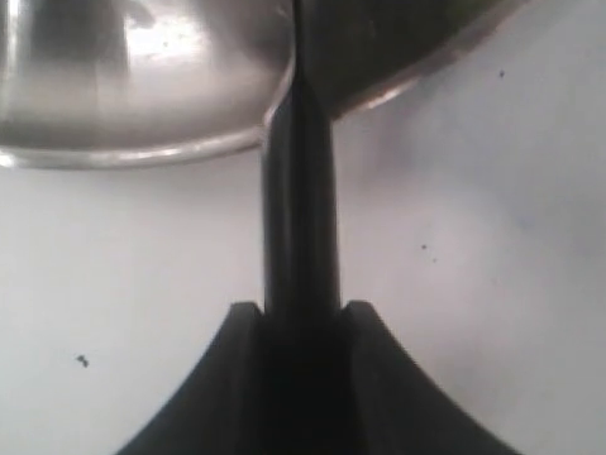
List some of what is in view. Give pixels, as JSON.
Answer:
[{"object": "plate", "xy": [79, 109]}, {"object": "knife", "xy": [299, 185]}]

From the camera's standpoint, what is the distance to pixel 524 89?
0.429ft

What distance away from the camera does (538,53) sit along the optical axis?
12.9 cm

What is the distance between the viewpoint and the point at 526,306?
144mm

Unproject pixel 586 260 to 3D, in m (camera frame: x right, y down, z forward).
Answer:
(0.062, 0.007, 0.140)

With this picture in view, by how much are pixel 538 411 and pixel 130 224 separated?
107mm

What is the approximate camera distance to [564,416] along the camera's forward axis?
15.1cm

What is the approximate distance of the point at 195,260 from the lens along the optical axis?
15.1 centimetres

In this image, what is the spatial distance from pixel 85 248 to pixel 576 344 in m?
0.119

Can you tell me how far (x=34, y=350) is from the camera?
0.543ft

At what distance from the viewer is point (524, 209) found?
13.8 centimetres

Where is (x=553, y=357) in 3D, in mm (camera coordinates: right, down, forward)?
(58, 30, 147)

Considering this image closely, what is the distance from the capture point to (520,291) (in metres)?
0.144

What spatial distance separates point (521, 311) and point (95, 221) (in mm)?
103

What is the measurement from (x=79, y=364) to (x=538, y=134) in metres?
0.126
